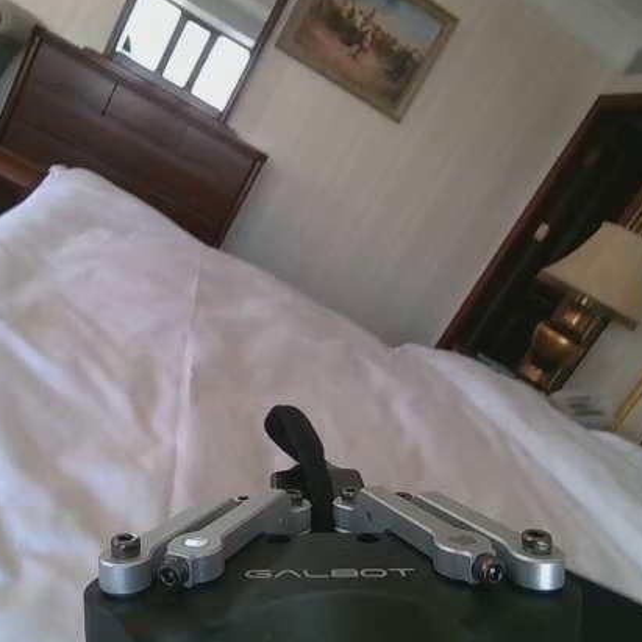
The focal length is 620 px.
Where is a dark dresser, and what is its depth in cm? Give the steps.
Pixel: (78, 111)
Edges: (14, 83), (246, 193)
Apparent span = sqrt((246 - 14)^2 + (193 - 83)^2) = 257 px
Actual span ≈ 111.9 cm
Distance = focal length * actual span / apparent span = 620 * 111.9 / 257 = 270.0 cm
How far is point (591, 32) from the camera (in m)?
3.37
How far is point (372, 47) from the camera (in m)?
3.25
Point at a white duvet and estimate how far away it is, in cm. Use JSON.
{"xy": [67, 385], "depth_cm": 54.5}
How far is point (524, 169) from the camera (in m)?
3.58
